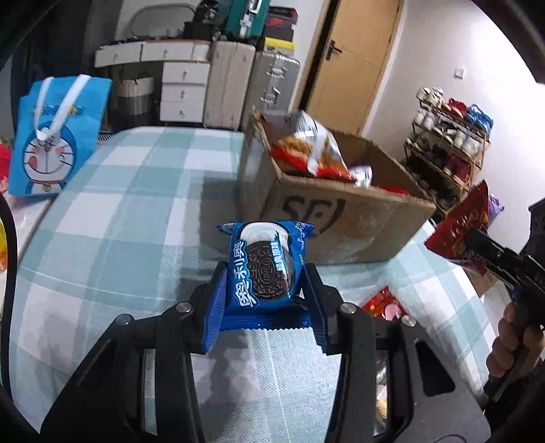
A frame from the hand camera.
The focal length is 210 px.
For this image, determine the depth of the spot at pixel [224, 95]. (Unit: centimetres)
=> 171
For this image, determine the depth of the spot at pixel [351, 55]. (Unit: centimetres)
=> 191
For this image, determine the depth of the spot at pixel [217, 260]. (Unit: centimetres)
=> 25
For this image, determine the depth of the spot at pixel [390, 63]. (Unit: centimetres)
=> 203
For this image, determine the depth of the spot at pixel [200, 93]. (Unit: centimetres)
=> 166
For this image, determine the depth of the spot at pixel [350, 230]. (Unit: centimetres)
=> 23
